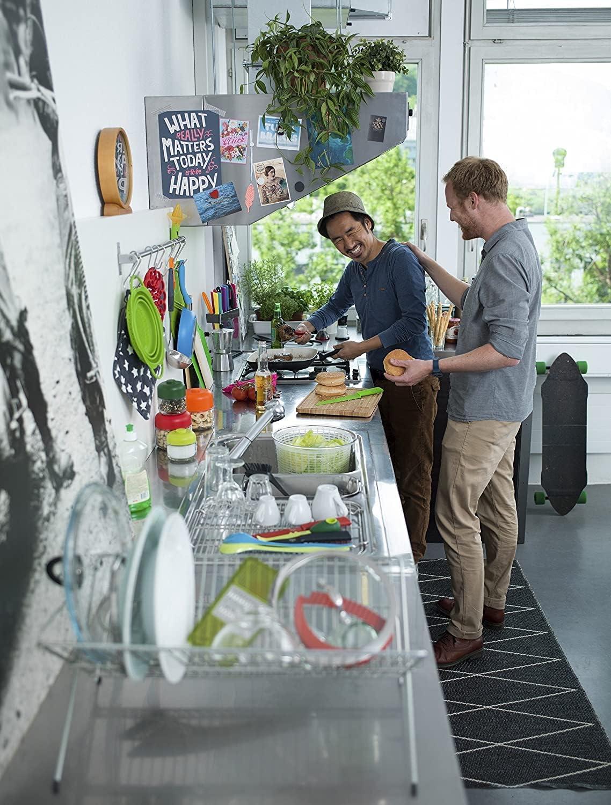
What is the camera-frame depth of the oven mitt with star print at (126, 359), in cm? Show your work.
Edges: (127, 291), (148, 419)
True size across the line of sight ≈ 32.8 cm
Apparent size = √((148 - 127)² + (419 - 291)²) = 130 px
Focal length ≈ 820 px
Distance = focal length · true size / apparent size = 820 · 32.8 / 130 = 206.9 cm
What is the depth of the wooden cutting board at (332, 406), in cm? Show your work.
Edges: (297, 406), (379, 402)
True size across the line of sight ≈ 27.5 cm
Apparent size = √((379 - 297)² + (406 - 402)²) = 82 px
Distance = focal length · true size / apparent size = 820 · 27.5 / 82 = 275.0 cm
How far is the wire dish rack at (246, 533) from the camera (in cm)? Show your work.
Edges: (191, 532), (368, 526)
True size across the line of sight ≈ 37.5 cm
Apparent size = √((368 - 191)² + (532 - 526)²) = 177 px
Distance = focal length · true size / apparent size = 820 · 37.5 / 177 = 173.7 cm
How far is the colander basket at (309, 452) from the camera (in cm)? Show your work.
Edges: (275, 449), (355, 449)
True size across the line of sight ≈ 21.3 cm
Apparent size = 355 - 275 = 80 px
Distance = focal length · true size / apparent size = 820 · 21.3 / 80 = 218.3 cm
